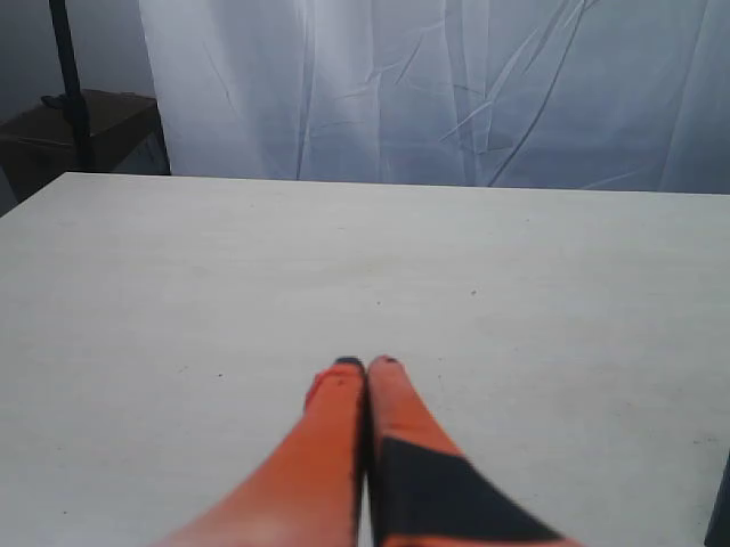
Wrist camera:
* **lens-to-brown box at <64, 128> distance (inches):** 33.5
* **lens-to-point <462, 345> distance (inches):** 16.8
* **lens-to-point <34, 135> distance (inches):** 32.5
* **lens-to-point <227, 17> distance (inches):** 29.0
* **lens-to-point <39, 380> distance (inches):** 15.6
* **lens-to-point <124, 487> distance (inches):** 12.6
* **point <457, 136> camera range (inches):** 31.6
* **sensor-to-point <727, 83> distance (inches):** 28.9
